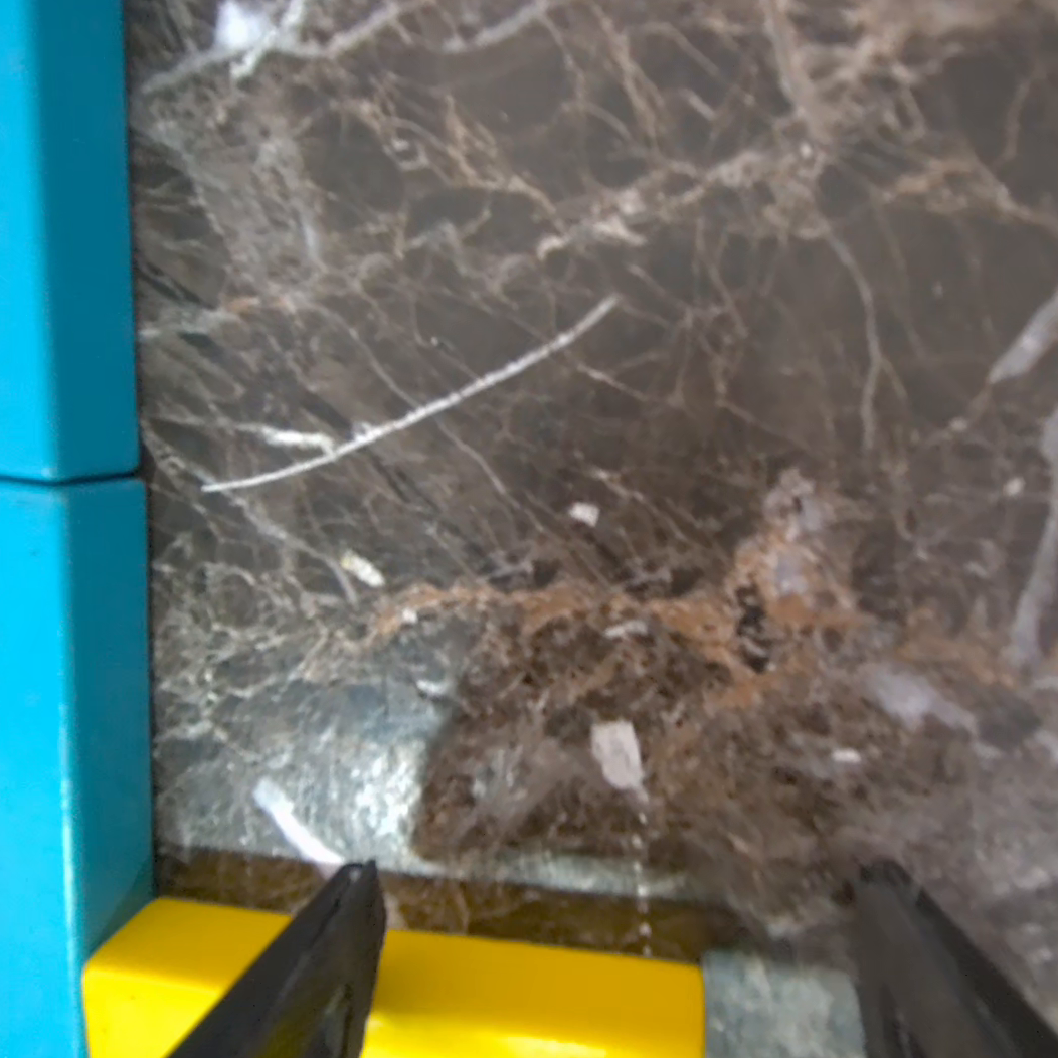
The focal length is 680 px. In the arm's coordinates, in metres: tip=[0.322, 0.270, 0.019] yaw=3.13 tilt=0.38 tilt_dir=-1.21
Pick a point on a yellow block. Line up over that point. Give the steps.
Yellow block: pixel (492, 1020)
Going straight down, the gripper lands at: (624, 875)
Gap right in the picture ~ -0.015 m
Gap up in the picture ~ -0.010 m
Picture right, in the arm's axes = (cos(yaw), sin(yaw)) = (cos(3.13), sin(3.13)) = (-1.000, 0.012)
Picture up, in the arm's axes = (-sin(yaw), cos(yaw)) = (-0.012, -1.000)
Move = gap right * picture right + gap up * picture up = -0.015 * (-1.000, 0.012) + (-0.010) * (-0.012, -1.000) = (0.015, 0.010) m
Target = tip + move = (0.322, 0.270) + (0.015, 0.010) = (0.337, 0.280) m
Length of the move = sqrt(0.015**2 + 0.010**2) = 0.018 m
Lined up before the move (within 0.02 m)? 0.018 < 0.02, so yes
